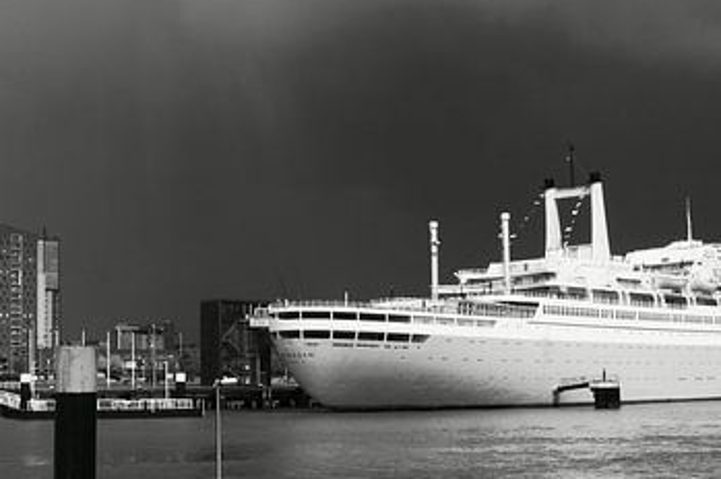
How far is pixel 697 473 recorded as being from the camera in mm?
55787

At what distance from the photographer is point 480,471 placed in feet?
180

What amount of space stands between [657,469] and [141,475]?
23.4 metres

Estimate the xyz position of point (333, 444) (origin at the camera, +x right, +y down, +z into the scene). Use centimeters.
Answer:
(-168, 1224, 7316)

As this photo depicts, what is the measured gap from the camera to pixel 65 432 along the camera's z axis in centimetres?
2110

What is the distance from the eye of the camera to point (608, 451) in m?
68.2

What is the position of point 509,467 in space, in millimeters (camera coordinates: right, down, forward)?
(6663, 10426, 57010)

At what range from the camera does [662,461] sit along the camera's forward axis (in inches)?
2445

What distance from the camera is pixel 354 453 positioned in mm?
66375

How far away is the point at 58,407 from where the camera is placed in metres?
21.5

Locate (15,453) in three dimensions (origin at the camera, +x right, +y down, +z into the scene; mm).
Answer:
(-19948, 12425, 69440)

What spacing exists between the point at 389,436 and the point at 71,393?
59096 mm

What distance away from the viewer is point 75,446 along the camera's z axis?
68.9 feet

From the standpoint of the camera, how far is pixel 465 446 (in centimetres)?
7000
